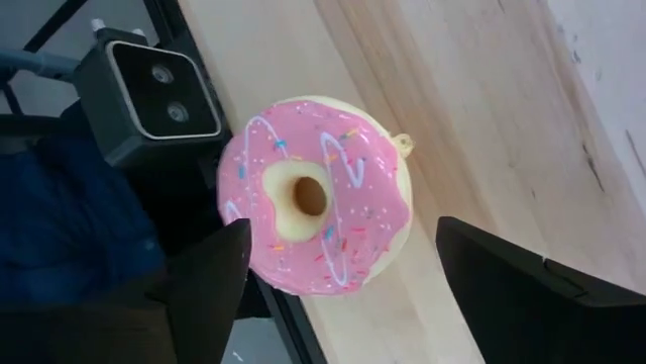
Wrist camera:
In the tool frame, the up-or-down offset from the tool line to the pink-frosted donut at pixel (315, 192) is 3 millimeters up.
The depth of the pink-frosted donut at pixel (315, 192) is 135 millimeters.
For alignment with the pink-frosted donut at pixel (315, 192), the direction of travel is left.
